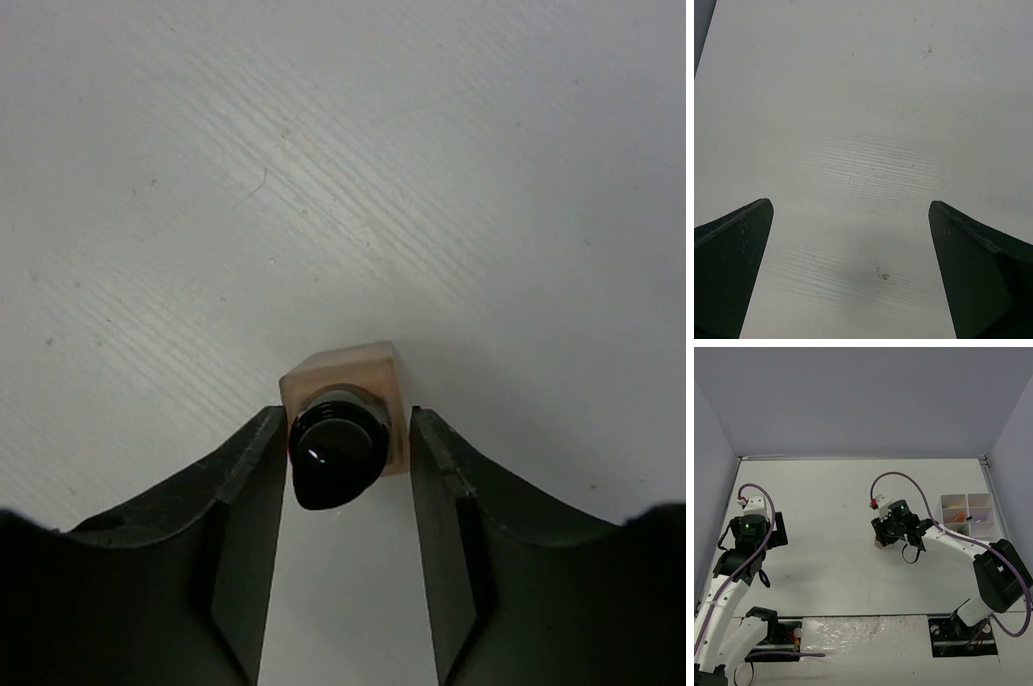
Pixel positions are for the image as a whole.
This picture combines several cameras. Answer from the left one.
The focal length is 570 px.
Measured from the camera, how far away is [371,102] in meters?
0.202

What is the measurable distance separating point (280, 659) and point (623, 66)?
256 millimetres

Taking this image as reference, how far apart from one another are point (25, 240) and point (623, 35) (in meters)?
0.232

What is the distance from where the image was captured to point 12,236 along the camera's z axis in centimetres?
21.5

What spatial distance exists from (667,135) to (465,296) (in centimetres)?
9.1

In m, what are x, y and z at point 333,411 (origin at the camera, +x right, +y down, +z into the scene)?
(-0.002, 0.016, 0.130)

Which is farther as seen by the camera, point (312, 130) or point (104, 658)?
point (312, 130)

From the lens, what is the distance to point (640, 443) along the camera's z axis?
20.6 cm

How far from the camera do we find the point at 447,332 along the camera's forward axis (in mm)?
207

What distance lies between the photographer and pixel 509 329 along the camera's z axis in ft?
0.674

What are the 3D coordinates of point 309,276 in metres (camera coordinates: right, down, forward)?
(-0.012, -0.025, 0.209)

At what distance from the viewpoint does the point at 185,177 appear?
8.22 inches

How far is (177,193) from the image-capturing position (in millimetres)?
209

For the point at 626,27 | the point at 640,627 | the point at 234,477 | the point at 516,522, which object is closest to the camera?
the point at 640,627

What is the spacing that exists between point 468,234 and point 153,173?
119 millimetres

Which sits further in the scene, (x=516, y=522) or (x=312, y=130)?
(x=312, y=130)

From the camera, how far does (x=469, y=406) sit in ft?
0.684
